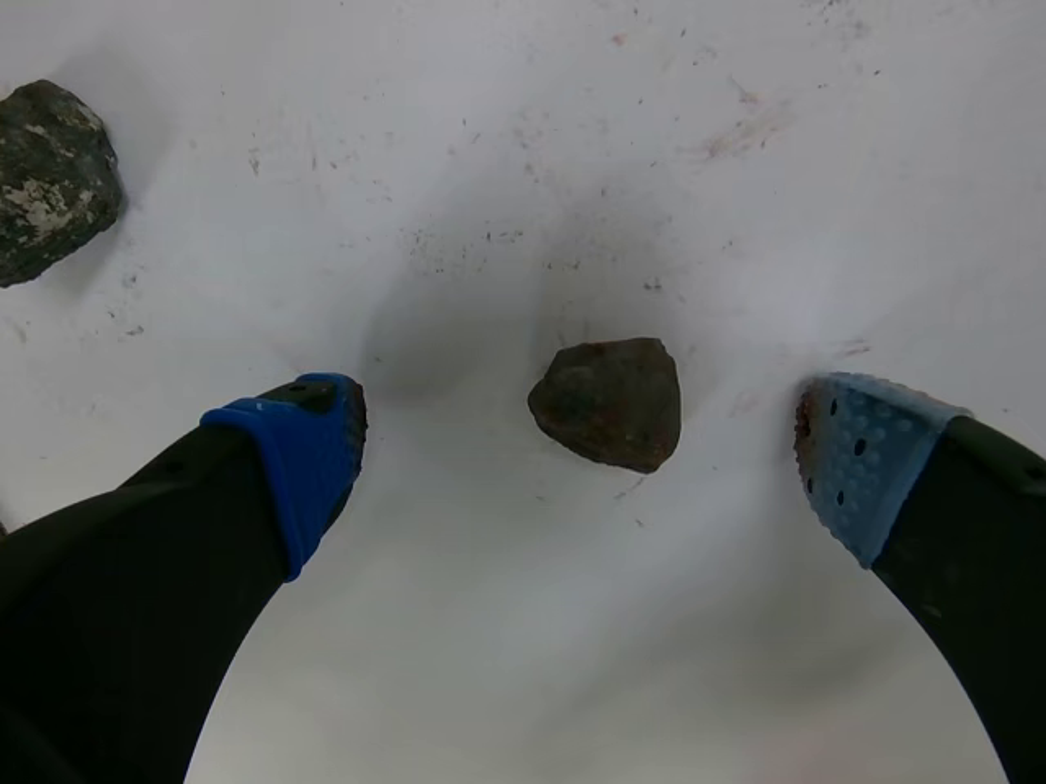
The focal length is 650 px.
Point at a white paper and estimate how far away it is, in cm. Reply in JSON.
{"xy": [687, 147], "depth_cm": 9.8}
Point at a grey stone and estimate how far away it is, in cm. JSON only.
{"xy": [49, 182], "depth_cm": 9.2}
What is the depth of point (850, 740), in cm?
15.7
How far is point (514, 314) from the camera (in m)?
0.113
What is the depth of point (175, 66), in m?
0.098
